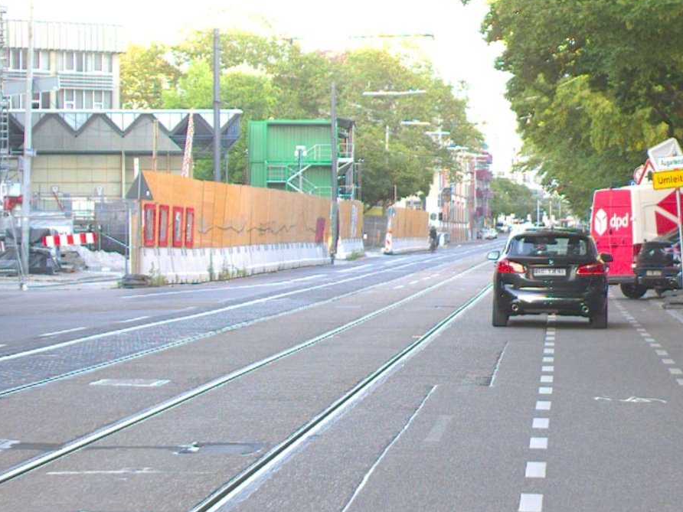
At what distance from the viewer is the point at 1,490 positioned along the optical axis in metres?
14.2

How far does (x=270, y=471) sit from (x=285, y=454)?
101cm

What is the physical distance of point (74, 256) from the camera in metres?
66.9

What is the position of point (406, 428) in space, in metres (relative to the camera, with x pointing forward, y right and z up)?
(18.65, 0.47, -1.22)

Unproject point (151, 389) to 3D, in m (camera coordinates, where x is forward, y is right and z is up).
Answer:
(22.66, -1.63, -1.14)

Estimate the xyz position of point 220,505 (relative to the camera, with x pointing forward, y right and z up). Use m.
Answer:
(13.72, -0.63, -1.30)

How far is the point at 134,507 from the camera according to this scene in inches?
525

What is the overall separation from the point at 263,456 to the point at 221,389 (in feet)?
21.1

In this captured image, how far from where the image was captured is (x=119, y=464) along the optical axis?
15852mm

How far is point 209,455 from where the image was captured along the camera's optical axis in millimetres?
16329

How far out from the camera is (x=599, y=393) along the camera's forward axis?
2296 cm

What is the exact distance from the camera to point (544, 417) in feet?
65.8

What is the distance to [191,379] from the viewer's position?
78.7 feet

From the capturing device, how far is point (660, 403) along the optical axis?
21608 mm
